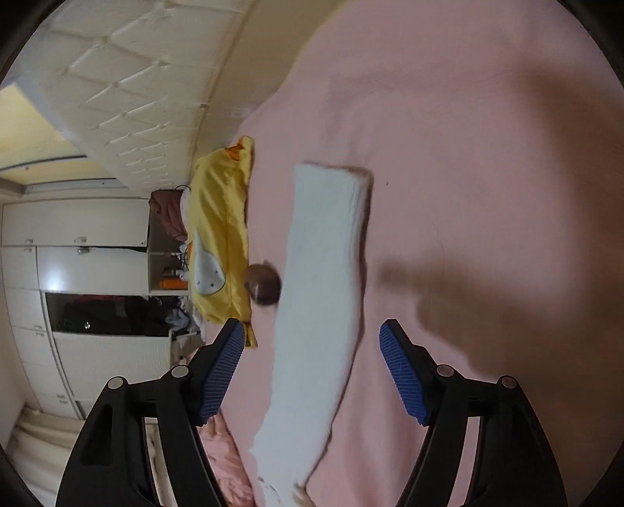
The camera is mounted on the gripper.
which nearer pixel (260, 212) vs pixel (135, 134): pixel (260, 212)
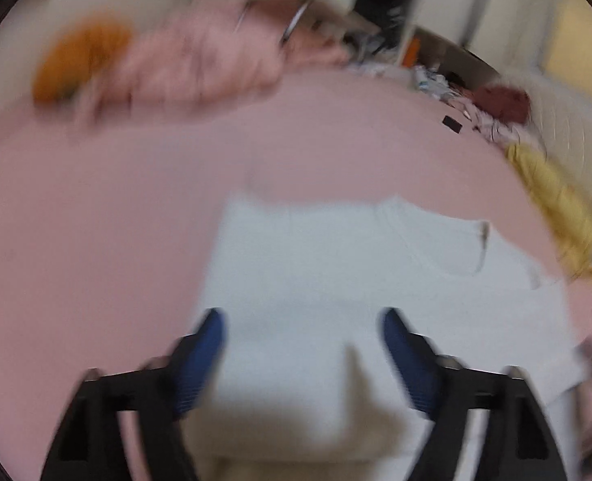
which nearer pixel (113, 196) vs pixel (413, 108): pixel (113, 196)
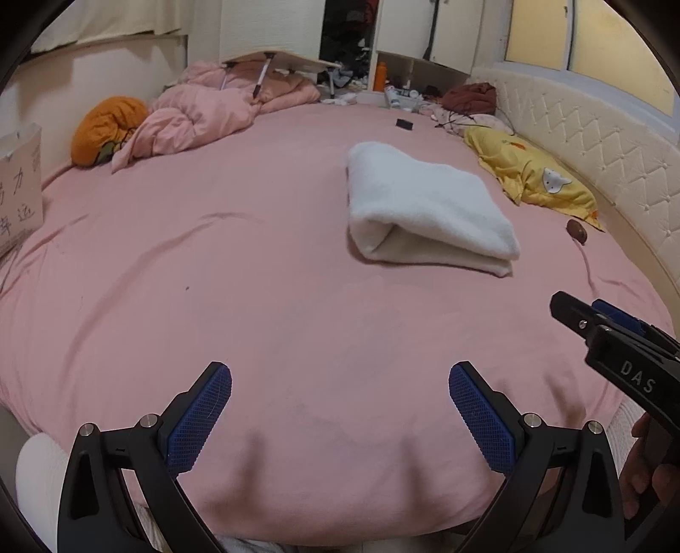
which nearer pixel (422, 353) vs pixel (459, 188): pixel (422, 353)
